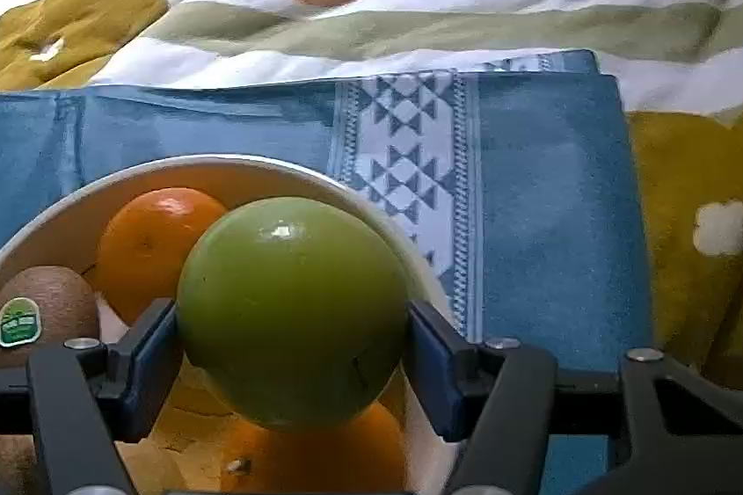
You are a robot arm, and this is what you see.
distance the bowl @ (65, 234) and the large smooth green apple @ (289, 298)
[meters] 0.185
How much jaw opening does the large smooth green apple require? [meters] 0.045
